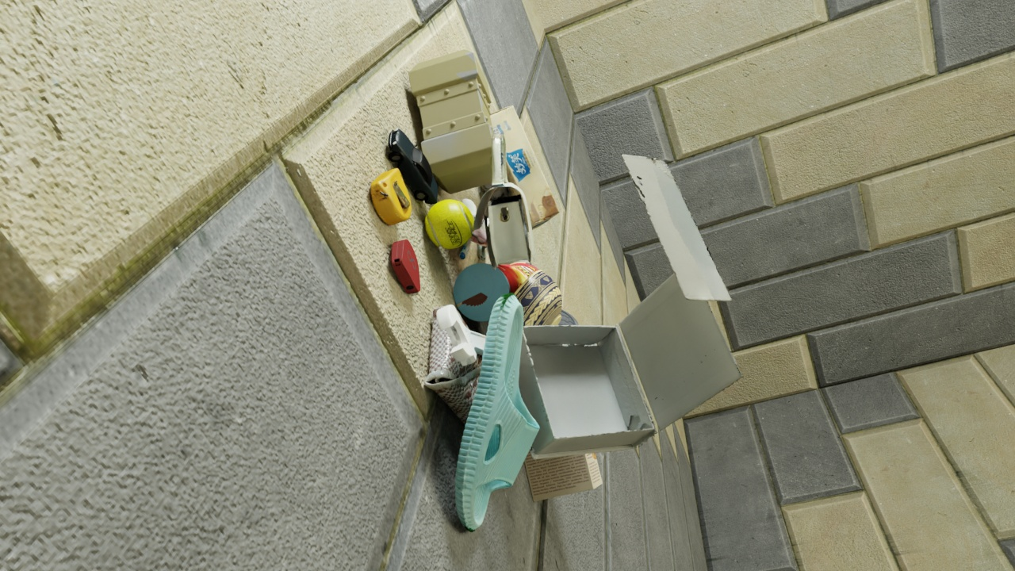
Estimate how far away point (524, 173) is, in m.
1.300
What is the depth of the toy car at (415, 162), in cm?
95.7
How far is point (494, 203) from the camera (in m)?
0.948
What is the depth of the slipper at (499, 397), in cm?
83.3
